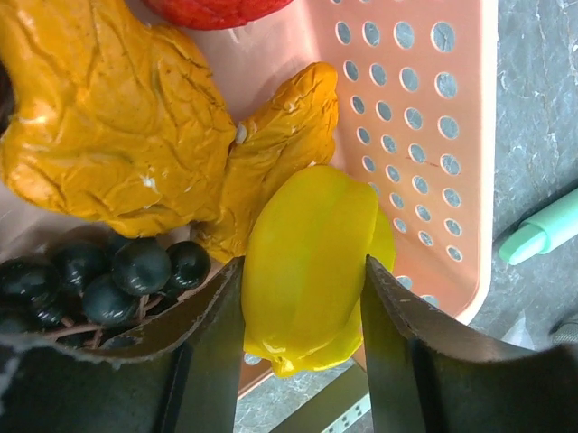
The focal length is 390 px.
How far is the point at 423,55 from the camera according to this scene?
0.12 metres

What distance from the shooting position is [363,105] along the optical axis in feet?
0.52

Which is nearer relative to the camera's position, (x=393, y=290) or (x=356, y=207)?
(x=393, y=290)

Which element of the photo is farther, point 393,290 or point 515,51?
point 515,51

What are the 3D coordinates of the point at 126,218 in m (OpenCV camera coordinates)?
(-0.049, 0.001, 0.120)

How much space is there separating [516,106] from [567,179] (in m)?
0.13

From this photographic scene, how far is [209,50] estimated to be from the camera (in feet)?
0.48

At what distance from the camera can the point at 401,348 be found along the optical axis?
79mm

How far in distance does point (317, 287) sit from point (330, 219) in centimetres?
2.2

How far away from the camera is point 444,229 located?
0.16m

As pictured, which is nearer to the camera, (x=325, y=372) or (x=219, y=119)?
(x=219, y=119)

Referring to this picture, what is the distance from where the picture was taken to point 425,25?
0.11 meters

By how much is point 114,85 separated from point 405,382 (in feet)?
0.30

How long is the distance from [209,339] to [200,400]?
0.01 m

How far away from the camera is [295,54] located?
0.16 meters

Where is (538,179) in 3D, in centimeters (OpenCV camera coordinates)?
(20.7, -3.0, 31.1)

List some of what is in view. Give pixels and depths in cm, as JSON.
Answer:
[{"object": "yellow star fruit", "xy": [309, 244], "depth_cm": 12.0}, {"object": "pink basket", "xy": [453, 135], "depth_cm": 12.6}]

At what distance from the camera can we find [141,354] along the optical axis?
6.5 centimetres
